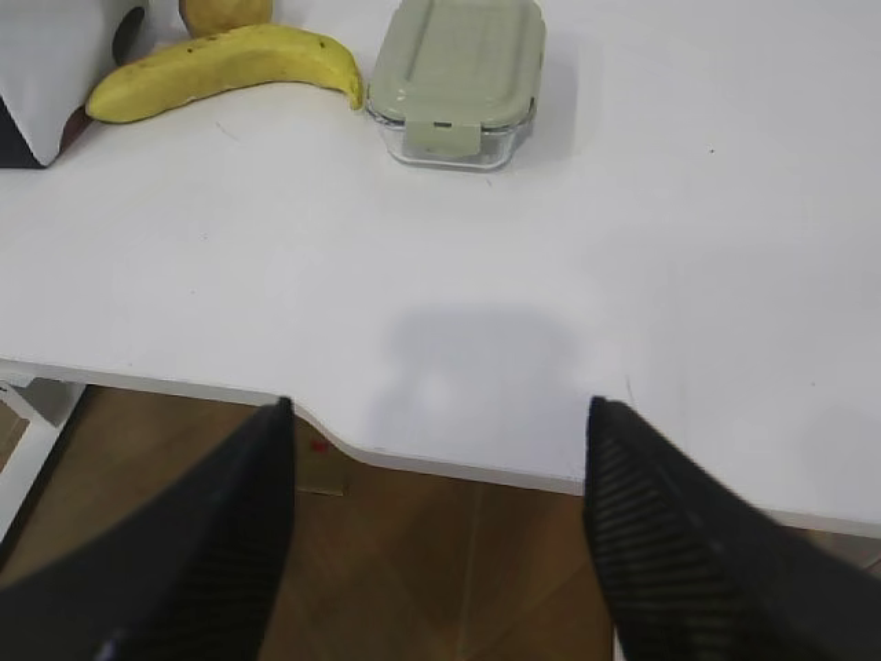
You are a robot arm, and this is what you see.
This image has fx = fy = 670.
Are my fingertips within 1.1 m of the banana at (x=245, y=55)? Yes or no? yes
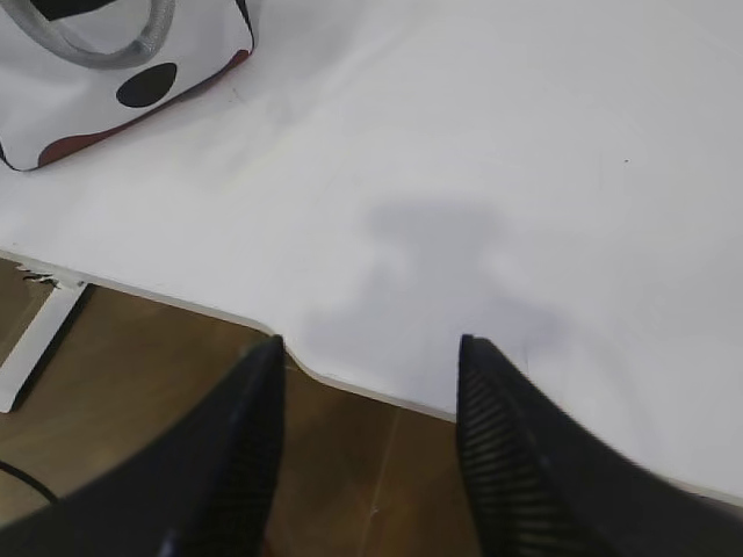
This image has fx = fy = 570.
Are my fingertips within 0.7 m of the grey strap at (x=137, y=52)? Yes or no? yes
